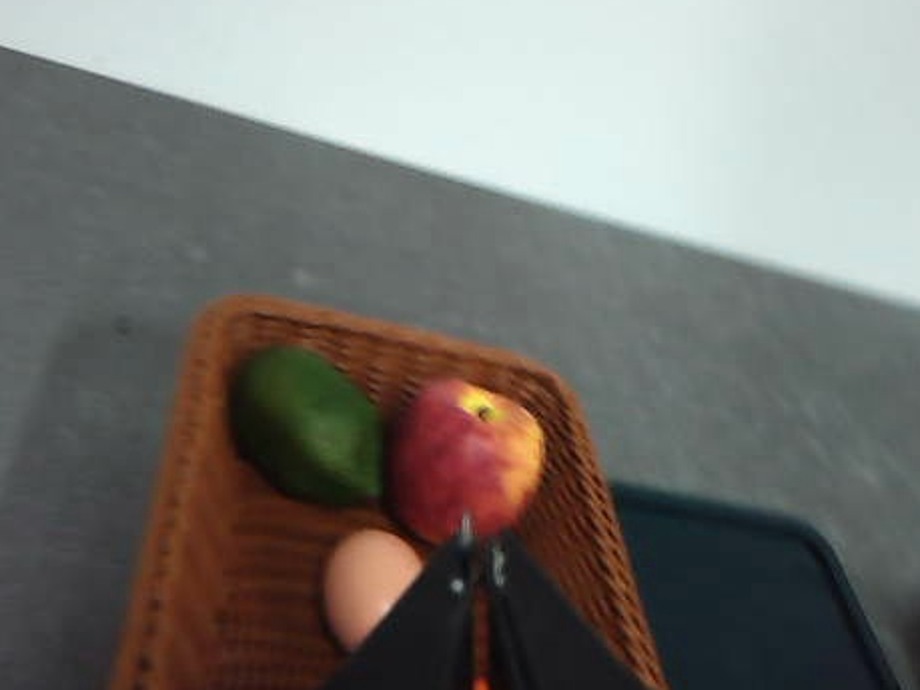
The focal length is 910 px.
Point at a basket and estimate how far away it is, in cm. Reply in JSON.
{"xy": [225, 642], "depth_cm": 35.2}
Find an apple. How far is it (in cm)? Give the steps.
Position in the image: (466, 454)
Edge pixels: (432, 540), (492, 393)
Size in pixels = √((492 − 432)² + (540 − 393)²) = 159 px
True size ≈ 7.3 cm
Distance = focal length × true size ÷ size in pixels = 910 × 7.3 ÷ 159 = 41.8 cm
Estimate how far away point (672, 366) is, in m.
0.663
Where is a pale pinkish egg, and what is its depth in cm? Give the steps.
Position in the image: (371, 568)
Edge pixels: (327, 620), (398, 537)
Size in pixels = √((398 − 327)² + (620 − 537)²) = 109 px
True size ≈ 4.2 cm
Distance = focal length × true size ÷ size in pixels = 910 × 4.2 ÷ 109 = 35.1 cm
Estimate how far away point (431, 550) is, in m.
0.425
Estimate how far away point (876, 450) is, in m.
0.682
